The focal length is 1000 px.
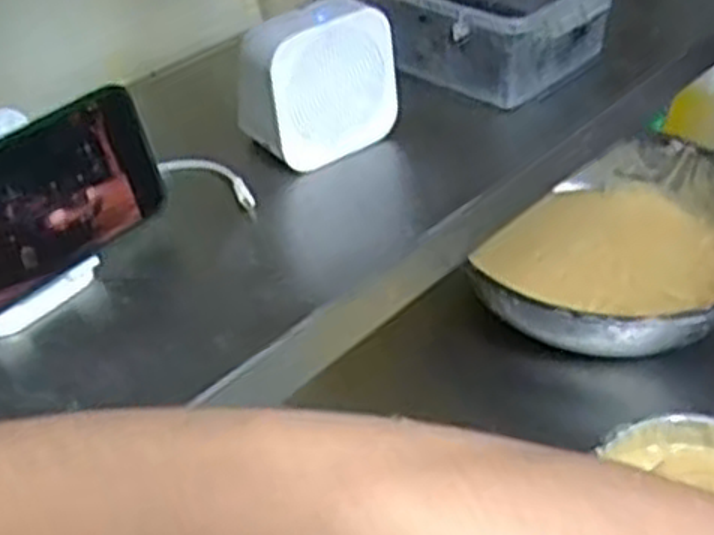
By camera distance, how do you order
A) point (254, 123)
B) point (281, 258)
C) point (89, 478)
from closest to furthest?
point (89, 478) → point (281, 258) → point (254, 123)

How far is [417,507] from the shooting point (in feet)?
0.710

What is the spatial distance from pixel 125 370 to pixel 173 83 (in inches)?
12.41

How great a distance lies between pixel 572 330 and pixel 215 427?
65.6 cm

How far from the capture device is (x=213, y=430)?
0.231m

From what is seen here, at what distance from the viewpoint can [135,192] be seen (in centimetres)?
56.2

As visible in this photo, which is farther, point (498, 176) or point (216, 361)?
point (498, 176)

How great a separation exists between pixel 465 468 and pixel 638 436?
0.567 metres

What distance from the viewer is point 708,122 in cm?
104.1

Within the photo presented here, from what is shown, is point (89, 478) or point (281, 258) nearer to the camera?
point (89, 478)

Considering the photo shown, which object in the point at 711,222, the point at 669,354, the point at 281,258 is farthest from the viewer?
the point at 711,222

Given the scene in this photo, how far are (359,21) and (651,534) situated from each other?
45.8 cm

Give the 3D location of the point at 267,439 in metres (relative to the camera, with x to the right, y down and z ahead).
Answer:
(-0.020, 0.039, 0.227)

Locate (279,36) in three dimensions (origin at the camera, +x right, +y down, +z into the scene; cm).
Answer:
(-4.6, -13.7, 59.0)

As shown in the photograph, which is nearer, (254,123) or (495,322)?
(254,123)

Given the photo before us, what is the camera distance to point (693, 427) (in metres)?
0.750

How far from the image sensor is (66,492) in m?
0.229

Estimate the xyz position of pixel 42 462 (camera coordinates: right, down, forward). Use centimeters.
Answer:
(-7.3, 4.5, 23.4)

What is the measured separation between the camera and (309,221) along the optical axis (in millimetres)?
594

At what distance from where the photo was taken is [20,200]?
0.506m

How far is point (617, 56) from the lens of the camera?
2.470ft

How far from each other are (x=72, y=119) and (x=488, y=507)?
0.379 metres

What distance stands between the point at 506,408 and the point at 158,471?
74.6cm
